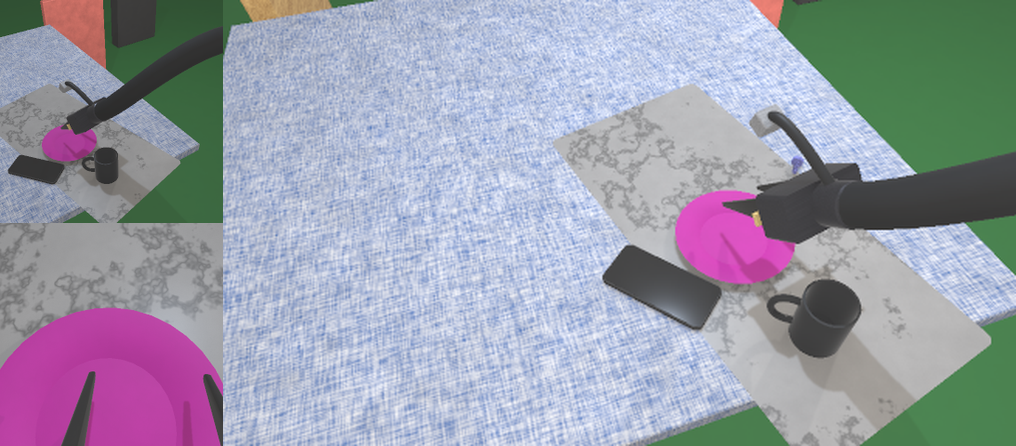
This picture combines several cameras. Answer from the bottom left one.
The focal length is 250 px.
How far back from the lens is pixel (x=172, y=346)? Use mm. About 187 millimetres.
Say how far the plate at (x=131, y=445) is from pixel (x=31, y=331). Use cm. The distance is about 11.8 centimetres.
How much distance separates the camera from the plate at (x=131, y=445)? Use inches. Somewhere near 7.1 inches.
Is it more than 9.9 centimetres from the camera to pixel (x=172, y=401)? yes
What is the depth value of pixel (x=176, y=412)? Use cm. Roughly 18.2 centimetres.
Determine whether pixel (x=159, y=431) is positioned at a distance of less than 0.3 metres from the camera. yes
